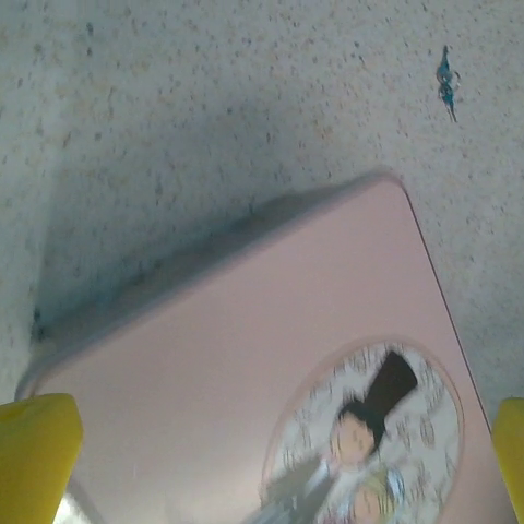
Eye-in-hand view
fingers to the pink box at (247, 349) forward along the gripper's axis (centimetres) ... 6.1
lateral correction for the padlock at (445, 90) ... right
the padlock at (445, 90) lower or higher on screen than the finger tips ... higher
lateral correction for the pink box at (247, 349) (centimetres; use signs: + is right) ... -1.5
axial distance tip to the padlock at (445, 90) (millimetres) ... 292
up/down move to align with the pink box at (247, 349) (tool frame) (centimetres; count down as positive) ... 3.0
